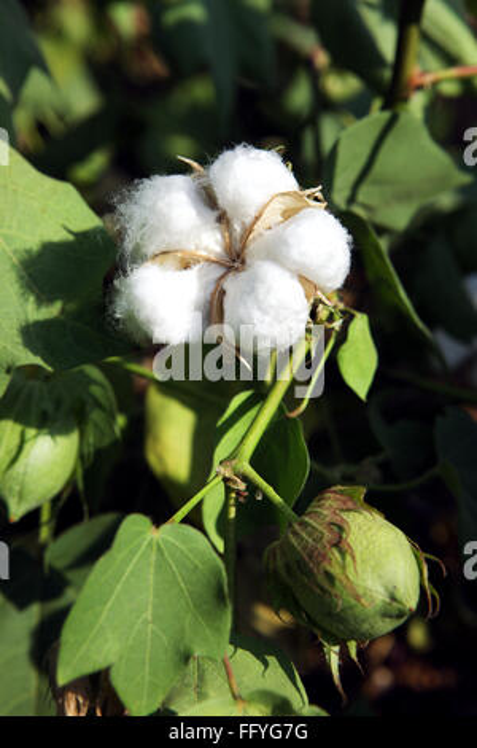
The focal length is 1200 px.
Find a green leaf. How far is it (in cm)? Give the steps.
Pixel: (153, 615)
Edge pixels: (64, 683), (197, 532)
Size in pixels = √((197 - 64)² + (683 - 532)²) = 201 px
Real size ≈ 6.1 cm
Distance from the camera = focal length × real size / size in pixels = 1200 × 6.1 / 201 = 36.4 cm
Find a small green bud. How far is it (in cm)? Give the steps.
Pixel: (345, 568)
Edge pixels: (288, 527), (407, 616)
Size in pixels = √((407 - 288)² + (616 - 527)²) = 149 px
Real size ≈ 4.4 cm
Distance from the camera = focal length × real size / size in pixels = 1200 × 4.4 / 149 = 35.4 cm
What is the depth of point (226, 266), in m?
0.37
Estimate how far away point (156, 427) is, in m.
0.47
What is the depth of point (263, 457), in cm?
40.3
